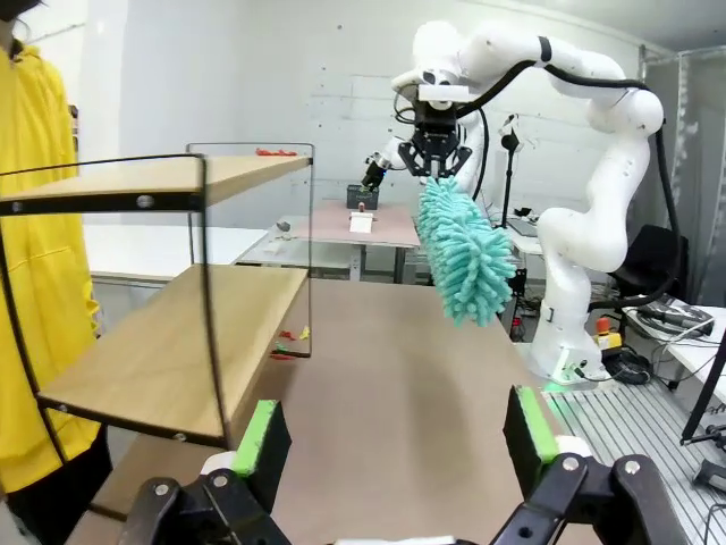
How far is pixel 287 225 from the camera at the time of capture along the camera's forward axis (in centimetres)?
253.6

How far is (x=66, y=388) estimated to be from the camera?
0.299 meters

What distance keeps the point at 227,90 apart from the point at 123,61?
1.497 metres

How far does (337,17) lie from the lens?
3.107 meters

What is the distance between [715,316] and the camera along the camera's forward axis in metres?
1.051

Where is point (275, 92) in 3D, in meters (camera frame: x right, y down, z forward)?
(-0.768, -1.621, 3.283)

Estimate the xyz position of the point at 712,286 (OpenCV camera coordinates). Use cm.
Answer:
(263.8, 6.0, 229.4)

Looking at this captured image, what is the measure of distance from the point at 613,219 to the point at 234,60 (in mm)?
3193

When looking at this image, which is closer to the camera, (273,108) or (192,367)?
(192,367)

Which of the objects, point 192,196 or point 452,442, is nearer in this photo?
point 192,196

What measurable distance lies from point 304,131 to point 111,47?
2.078 m

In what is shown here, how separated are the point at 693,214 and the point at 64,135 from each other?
12.448 feet

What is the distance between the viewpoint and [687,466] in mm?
577

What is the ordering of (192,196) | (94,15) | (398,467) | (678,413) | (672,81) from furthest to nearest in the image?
(672,81) → (94,15) → (678,413) → (398,467) → (192,196)

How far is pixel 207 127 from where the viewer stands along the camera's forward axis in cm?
263.7

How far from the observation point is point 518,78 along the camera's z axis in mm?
3306

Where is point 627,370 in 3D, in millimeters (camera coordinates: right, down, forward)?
(697, 242, 910)

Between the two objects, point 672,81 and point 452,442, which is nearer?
point 452,442

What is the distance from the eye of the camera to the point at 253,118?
3.344 metres

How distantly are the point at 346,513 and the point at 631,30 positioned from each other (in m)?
4.552

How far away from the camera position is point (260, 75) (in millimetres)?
3226

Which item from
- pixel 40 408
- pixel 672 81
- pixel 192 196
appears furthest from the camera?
pixel 672 81

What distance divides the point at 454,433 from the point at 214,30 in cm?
303.2
